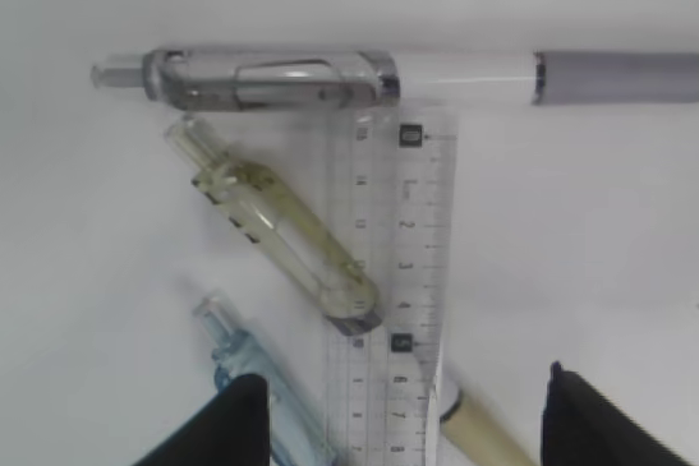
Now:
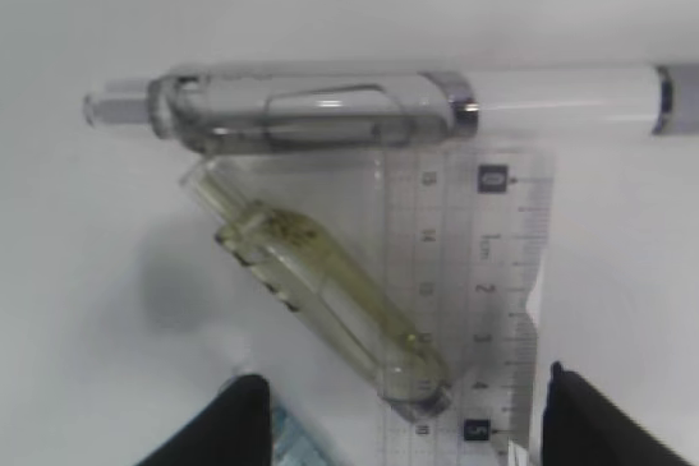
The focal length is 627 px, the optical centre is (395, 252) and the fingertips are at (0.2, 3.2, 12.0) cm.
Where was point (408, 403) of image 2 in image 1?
[347, 321]
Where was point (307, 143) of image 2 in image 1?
[267, 104]
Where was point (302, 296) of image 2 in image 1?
[261, 231]
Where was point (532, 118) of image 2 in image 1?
[441, 89]
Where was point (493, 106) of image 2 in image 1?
[412, 80]
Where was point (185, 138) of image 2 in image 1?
[171, 99]
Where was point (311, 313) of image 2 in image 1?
[268, 245]
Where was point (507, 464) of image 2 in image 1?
[427, 372]
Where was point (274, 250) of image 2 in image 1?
[239, 193]
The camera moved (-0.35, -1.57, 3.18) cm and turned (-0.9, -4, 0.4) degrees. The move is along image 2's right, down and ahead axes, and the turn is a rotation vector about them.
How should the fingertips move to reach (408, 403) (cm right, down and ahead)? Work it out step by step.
Same point in image 1: (347, 321)
Lens distortion: small
With the camera's turn undone = (347, 321) rotated by (0.9, 4, -0.4) degrees = (391, 311)
Disparity in y = 311 - 403 = -92 px
Pixels from centre = 311 - 252 = 59 px
Depth = (focal length * move down - pixels from centre * move ahead) / disparity = (627 * (-1.57) - 59 * 3.18) / (-92) = (-984.39 - 187.62) / (-92) = -1172.01 / (-92) = 12.7 cm
Right of the camera = (x - centre x) * depth / focal length = (408 - 395) * 12.7 / 627 = 0.3 cm
Down from the camera = (y - centre y) * depth / focal length = (403 - 252) * 12.7 / 627 = 3.1 cm
Offset = (right, down, depth) - fingertips = (0.3, 3.1, 12.7) - (0.2, 3.2, 12.0) = (0.1, -0.1, 0.7) cm
If I closed now, would that point be between the fingertips? maybe
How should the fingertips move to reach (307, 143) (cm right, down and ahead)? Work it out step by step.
Same point in image 1: (267, 104)
Lens distortion: small
With the camera's turn undone = (267, 104) rotated by (0.9, 4, -0.4) degrees = (311, 96)
Disparity in y = 96 - 143 = -47 px
Pixels from centre = 96 - 252 = -156 px
Depth = (focal length * move down - pixels from centre * move ahead) / disparity = (627 * (-1.57) - (-156) * 3.18) / (-47) = (-984.39 - (-496.08)) / (-47) = -488.31 / (-47) = 10.4 cm
Right of the camera = (x - centre x) * depth / focal length = (307 - 395) * 10.4 / 627 = -1.5 cm
Down from the camera = (y - centre y) * depth / focal length = (143 - 252) * 10.4 / 627 = -1.8 cm
Offset = (right, down, depth) - fingertips = (-1.5, -1.8, 10.4) - (0.2, 3.2, 12.0) = (-1.7, -5.0, -1.6) cm
If I closed now, would that point be between the fingertips? no
